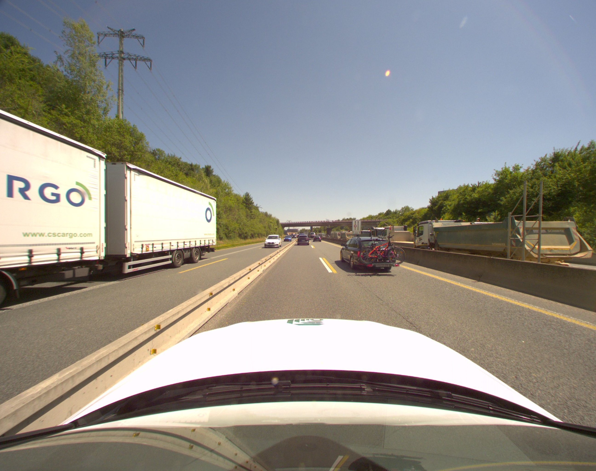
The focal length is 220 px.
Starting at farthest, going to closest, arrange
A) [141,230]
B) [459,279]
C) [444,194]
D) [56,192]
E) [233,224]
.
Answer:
[444,194], [233,224], [141,230], [459,279], [56,192]

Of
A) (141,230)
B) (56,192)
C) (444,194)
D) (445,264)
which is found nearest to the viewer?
(56,192)

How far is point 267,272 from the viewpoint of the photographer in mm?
9235

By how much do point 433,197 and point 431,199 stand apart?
3.02 feet

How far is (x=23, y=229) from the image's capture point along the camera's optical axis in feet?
15.6

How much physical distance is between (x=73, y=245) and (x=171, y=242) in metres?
4.16

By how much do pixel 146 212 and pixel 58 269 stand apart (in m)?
3.41

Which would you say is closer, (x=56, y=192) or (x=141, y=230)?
(x=56, y=192)

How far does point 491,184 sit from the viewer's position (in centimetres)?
3983

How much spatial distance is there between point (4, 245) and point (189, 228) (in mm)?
7194

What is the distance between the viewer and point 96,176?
6.45 m

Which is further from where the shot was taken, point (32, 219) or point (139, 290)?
point (139, 290)

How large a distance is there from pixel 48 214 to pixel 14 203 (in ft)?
2.14

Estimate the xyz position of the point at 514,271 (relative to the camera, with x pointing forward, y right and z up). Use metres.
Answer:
(6.39, 6.10, -1.04)

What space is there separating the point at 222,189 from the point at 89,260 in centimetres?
4377

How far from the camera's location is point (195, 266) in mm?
10926

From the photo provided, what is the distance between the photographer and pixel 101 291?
6153 mm

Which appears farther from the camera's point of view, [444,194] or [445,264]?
[444,194]

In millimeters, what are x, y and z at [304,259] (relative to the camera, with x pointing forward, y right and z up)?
(14064, 136, -1570)

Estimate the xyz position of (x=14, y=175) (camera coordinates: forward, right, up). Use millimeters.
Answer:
(4610, -5947, 1195)

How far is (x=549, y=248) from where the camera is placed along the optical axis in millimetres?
8755

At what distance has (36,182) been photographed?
16.4ft

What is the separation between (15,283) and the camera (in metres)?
4.73
